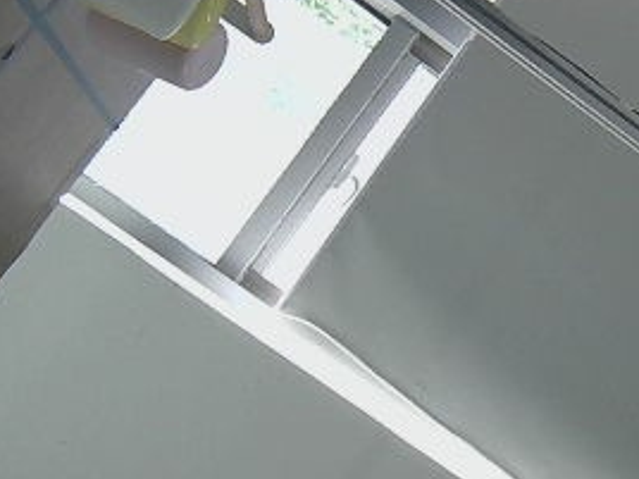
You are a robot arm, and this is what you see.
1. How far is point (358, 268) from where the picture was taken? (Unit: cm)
259.8 cm
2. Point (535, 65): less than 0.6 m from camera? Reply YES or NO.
NO
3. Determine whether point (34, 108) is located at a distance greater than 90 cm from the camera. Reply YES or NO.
YES
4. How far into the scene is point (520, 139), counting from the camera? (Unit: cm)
261.5 cm
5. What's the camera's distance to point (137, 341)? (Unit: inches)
99.4 in
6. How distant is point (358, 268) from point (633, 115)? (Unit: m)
1.265 m
